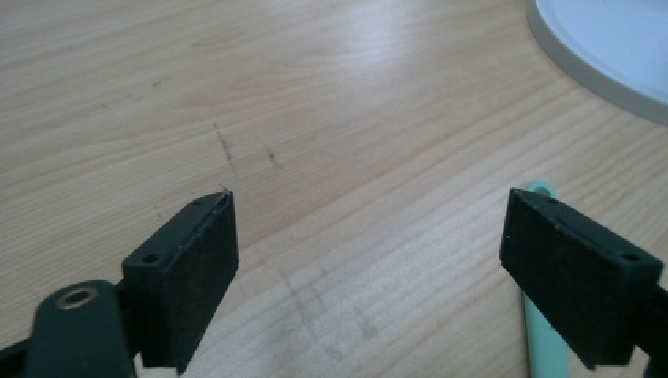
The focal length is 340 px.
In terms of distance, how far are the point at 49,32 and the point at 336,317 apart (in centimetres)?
28.1

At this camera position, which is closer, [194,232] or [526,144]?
[194,232]

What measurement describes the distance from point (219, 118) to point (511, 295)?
6.64 inches

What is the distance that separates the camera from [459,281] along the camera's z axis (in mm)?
141

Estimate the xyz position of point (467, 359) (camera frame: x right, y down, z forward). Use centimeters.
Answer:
(5.0, 6.4, 12.6)

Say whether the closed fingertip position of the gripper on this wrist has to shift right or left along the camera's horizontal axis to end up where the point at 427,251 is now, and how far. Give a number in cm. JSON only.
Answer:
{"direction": "right", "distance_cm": 3.1}

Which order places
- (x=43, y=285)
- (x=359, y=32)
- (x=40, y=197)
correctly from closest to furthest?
(x=43, y=285)
(x=40, y=197)
(x=359, y=32)

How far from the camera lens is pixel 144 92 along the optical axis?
206mm

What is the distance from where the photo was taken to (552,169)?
6.68 inches

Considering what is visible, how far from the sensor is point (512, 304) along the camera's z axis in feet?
0.445

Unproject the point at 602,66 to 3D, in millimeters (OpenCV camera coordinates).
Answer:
(156, -70, 196)

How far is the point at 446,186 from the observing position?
16.5 cm

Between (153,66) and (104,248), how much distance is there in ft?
0.410

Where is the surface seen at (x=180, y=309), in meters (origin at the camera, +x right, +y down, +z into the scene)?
(-0.031, 0.024, 0.068)

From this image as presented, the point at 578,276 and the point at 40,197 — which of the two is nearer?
the point at 578,276

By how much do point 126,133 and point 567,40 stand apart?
0.269m

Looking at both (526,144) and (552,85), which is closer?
(526,144)

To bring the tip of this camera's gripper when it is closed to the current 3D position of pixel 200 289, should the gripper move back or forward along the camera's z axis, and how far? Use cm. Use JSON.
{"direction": "back", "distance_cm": 3.6}

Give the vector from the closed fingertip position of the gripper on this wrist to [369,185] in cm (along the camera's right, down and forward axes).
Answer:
(0.7, -0.8, 5.4)

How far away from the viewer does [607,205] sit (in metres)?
0.159

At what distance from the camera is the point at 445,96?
0.198m

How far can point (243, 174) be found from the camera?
0.563 feet

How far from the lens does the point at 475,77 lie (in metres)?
0.207

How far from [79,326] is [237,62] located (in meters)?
0.196

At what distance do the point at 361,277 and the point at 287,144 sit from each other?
0.265ft

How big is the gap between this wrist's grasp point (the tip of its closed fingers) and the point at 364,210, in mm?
47

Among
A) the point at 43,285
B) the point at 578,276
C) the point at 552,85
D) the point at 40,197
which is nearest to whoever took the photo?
the point at 578,276
